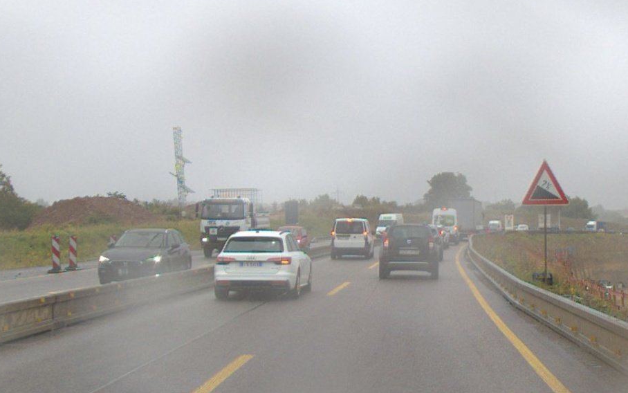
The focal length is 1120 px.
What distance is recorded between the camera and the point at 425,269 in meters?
33.4

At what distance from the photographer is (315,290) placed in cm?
2281

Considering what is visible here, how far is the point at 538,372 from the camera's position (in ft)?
38.9

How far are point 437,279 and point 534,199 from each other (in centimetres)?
300

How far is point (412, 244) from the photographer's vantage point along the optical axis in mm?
32561

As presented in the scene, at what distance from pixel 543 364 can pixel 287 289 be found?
11.0 metres

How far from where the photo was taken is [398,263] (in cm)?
3249

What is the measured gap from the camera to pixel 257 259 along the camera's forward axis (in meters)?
22.8

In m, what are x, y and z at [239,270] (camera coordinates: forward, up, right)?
(22.83, -1.43, -1.49)

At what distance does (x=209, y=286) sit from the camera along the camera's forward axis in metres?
22.8

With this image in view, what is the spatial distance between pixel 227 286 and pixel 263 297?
75 centimetres

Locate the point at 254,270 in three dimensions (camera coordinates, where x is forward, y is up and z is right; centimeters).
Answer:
(2283, -144, -119)

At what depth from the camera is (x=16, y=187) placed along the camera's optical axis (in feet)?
137

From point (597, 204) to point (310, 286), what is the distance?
310 inches

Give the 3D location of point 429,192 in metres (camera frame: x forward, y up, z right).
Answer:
(26.96, 0.09, 2.81)

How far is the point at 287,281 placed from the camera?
22519 mm
